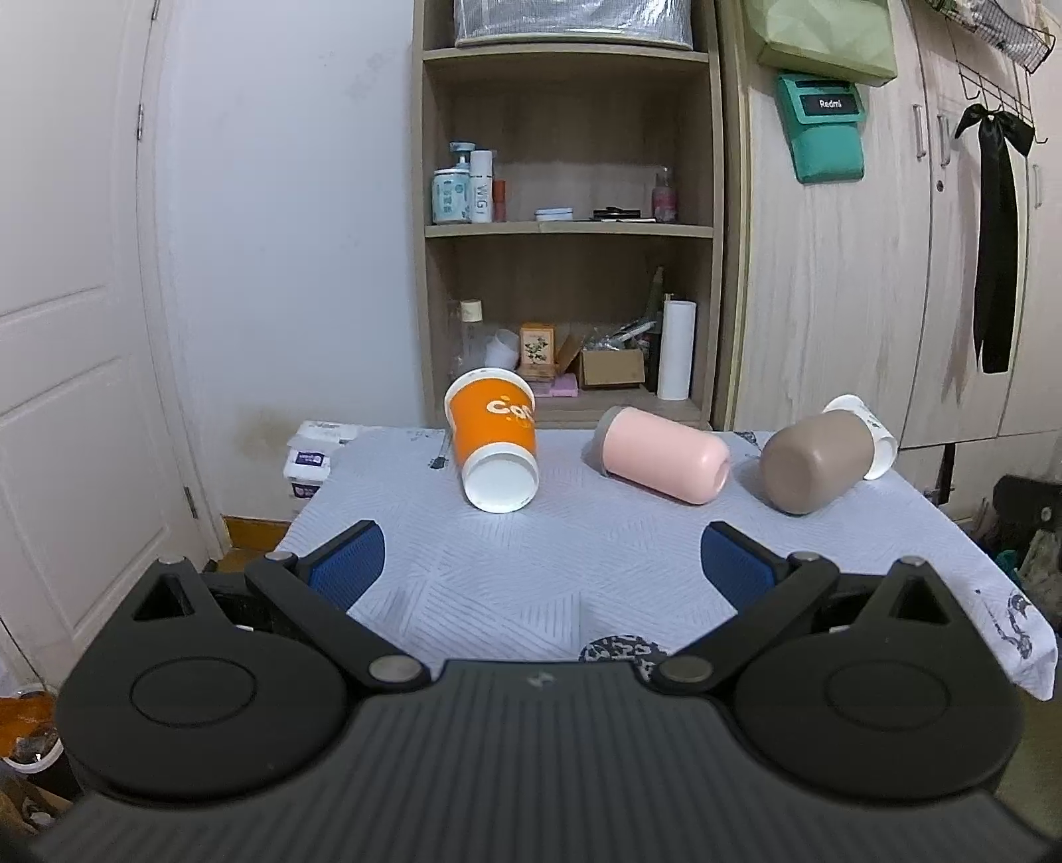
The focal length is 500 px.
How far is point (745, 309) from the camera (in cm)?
71.1
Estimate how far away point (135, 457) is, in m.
0.984
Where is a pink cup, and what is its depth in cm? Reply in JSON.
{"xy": [683, 463], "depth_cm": 39.5}
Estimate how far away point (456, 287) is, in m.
0.969
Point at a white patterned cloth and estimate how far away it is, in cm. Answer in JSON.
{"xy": [599, 558], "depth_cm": 34.5}
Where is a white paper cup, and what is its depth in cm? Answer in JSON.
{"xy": [887, 445], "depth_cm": 42.0}
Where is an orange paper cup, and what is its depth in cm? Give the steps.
Location: (488, 405)
Opposite edges: (453, 442), (534, 438)
Size in the image = √((534 - 453)² + (442 - 438)²) = 81 px
Physical size ≈ 7.0 cm
Depth = focal length · physical size / size in the image = 500 · 7.0 / 81 = 43.2 cm
